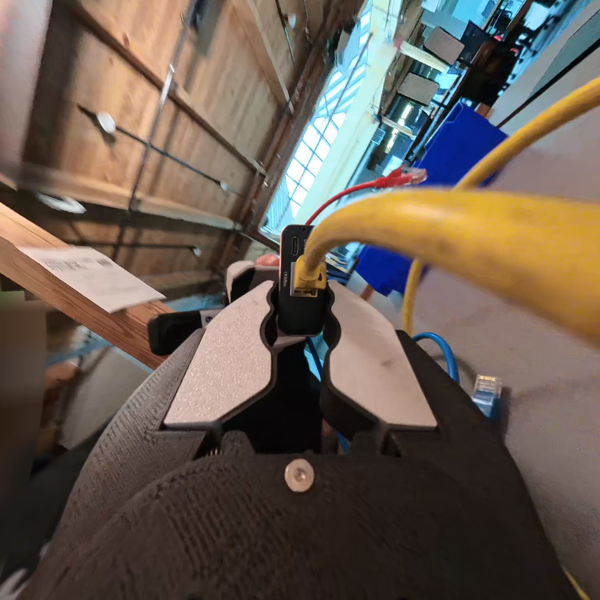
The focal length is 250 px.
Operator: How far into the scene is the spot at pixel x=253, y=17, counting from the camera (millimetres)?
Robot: 2924 millimetres.
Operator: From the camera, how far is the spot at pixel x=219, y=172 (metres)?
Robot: 4.330 metres or so.
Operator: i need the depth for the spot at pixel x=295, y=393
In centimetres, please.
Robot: 28.7 centimetres.
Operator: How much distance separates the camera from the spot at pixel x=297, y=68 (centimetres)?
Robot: The spot at pixel x=297, y=68 sits about 472.5 centimetres away.
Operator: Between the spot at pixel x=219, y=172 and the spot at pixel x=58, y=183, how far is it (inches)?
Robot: About 104.6 inches.
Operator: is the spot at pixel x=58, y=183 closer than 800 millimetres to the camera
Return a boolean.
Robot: False
